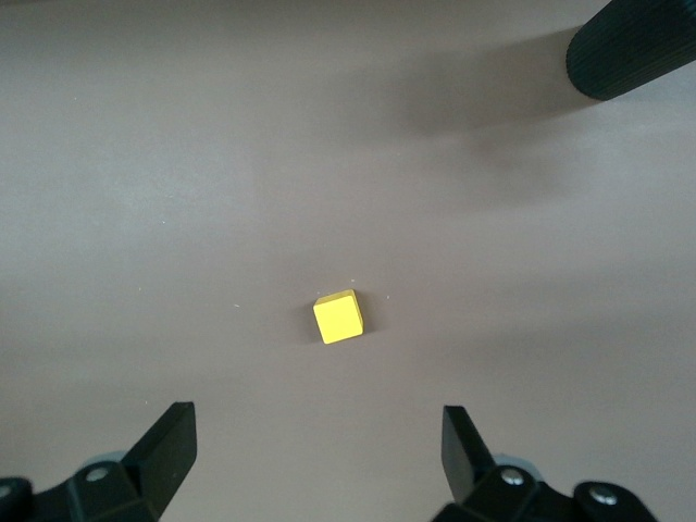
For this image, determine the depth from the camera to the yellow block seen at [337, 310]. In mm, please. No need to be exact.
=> 497 millimetres.
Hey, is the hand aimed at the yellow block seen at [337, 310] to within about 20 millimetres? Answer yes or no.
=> No.
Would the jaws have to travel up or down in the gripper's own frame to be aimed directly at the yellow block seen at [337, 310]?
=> Down.
